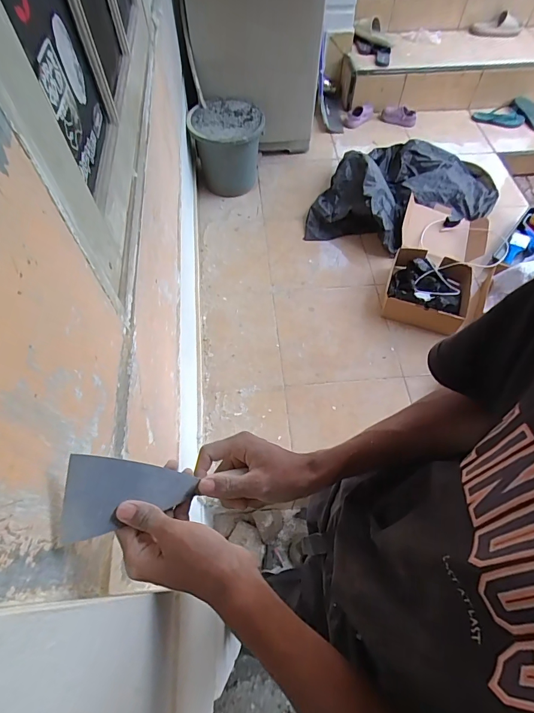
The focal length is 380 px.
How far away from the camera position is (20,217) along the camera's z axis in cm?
29.7

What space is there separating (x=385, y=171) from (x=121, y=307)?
1641 millimetres

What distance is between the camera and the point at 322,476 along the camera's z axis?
401mm

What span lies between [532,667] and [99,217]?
56.9cm

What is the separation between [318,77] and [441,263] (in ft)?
4.606

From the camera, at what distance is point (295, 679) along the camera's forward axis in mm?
278

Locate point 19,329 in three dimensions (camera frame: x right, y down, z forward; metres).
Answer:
(-0.184, -0.020, 0.286)

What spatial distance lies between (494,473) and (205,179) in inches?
71.85

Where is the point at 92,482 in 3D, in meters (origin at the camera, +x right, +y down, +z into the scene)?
(-0.143, 0.103, 0.314)

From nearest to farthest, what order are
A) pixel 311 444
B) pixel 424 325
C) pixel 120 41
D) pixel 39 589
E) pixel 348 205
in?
pixel 39 589, pixel 120 41, pixel 311 444, pixel 424 325, pixel 348 205

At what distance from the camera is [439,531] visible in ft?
0.903

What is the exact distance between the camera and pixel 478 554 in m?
0.219

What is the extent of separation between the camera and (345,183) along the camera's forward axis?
5.410 feet

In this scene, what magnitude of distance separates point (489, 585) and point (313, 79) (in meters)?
2.488

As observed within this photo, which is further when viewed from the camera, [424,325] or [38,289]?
[424,325]

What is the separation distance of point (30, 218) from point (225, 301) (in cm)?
113.2

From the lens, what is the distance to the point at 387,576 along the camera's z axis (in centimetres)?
31.3

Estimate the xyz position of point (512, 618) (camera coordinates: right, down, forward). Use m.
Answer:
(0.123, 0.131, 0.193)

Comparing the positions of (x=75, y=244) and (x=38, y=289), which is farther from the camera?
(x=75, y=244)

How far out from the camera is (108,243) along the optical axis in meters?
0.517

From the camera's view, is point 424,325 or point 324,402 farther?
point 424,325

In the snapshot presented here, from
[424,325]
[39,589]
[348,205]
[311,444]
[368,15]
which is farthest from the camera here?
[368,15]

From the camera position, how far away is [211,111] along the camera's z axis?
5.356 feet
